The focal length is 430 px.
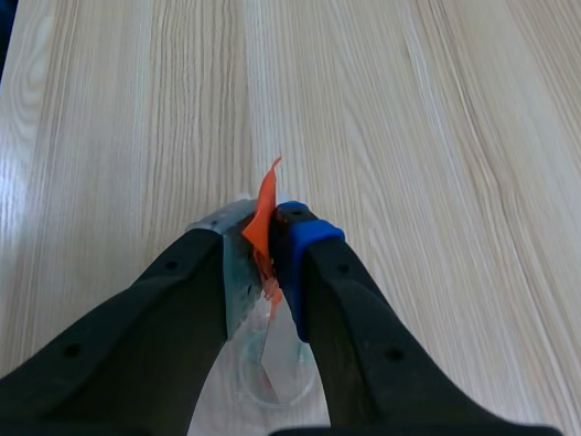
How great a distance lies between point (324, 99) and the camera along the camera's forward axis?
35.2cm

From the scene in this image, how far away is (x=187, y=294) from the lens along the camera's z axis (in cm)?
8.7

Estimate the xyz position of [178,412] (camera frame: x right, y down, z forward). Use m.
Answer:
(-0.022, 0.039, 0.087)

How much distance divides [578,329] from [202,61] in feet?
1.155

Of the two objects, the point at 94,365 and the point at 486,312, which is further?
the point at 486,312

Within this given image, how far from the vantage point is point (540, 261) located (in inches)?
11.66

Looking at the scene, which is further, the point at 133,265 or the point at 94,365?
the point at 133,265

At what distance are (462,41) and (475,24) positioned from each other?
2.6cm

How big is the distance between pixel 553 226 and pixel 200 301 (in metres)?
0.301

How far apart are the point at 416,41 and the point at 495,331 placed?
253 millimetres

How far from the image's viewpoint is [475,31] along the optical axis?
1.238 feet

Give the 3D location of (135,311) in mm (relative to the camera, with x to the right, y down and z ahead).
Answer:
(-26, 16, 74)

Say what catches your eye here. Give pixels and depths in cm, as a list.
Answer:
- cup [241, 389]: 26.9 cm

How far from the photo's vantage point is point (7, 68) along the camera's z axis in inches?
14.48

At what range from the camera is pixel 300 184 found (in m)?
0.324

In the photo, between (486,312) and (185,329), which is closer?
(185,329)

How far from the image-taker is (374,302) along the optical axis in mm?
77

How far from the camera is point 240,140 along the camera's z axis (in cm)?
34.0
